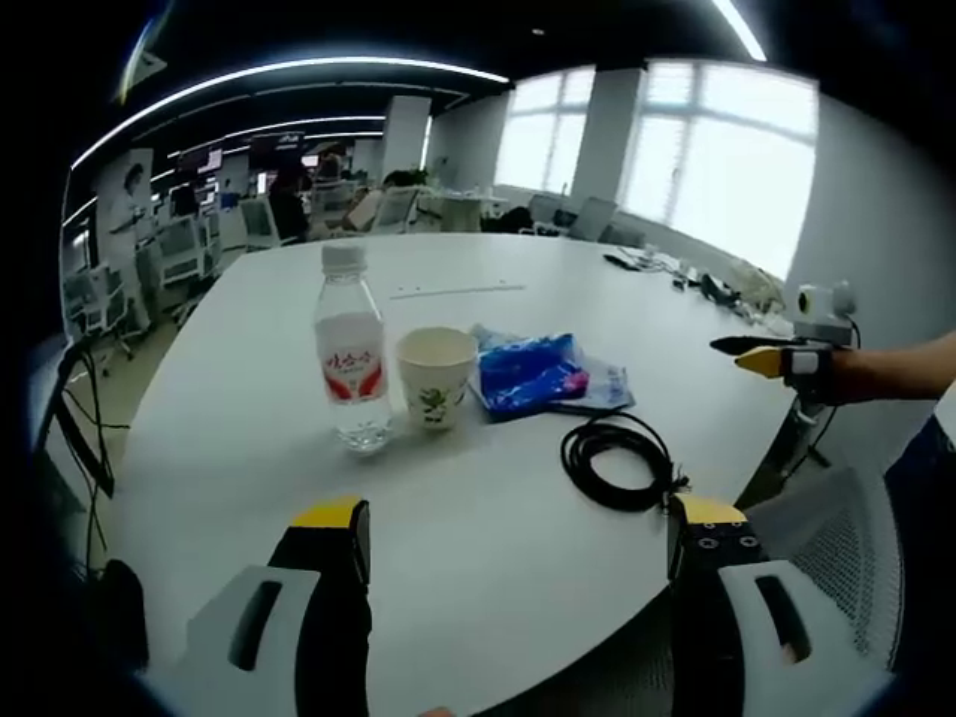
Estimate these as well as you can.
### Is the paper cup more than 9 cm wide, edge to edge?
No.

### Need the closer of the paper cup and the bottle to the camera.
The bottle.

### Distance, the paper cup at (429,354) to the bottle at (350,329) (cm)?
10.2 cm.

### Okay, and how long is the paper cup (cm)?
9.5 cm.

